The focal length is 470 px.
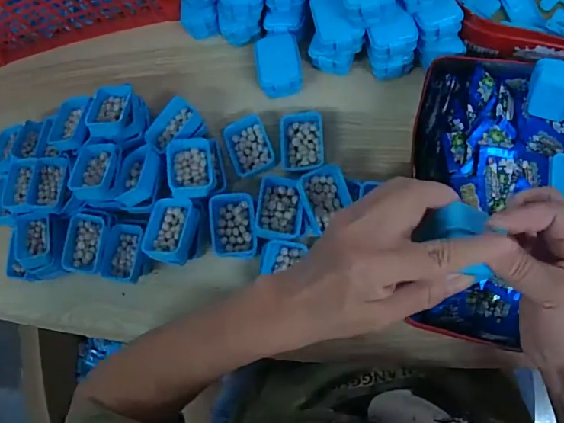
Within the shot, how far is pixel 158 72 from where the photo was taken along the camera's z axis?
1.695 ft

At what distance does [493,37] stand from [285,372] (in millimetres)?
383

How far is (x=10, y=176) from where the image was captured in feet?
1.517

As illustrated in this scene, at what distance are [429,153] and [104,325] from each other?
1.231 ft

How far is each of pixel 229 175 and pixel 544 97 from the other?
311mm

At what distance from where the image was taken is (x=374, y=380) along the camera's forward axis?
0.378 metres

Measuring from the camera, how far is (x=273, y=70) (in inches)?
17.58

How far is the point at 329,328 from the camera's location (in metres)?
0.271

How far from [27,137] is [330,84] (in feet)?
1.194

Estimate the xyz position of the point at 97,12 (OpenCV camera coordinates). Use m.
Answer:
(-0.249, -0.248, 0.527)

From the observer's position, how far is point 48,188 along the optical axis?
1.489 feet

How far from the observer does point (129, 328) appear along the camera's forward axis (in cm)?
46.0

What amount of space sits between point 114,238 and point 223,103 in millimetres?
180

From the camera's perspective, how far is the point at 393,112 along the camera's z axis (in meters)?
0.454

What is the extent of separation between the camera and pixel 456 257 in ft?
0.776

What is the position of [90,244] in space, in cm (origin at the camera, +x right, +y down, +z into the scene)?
(-20.1, 3.0, 45.5)

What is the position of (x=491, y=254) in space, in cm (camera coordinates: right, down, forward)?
(11.4, 2.3, 23.7)
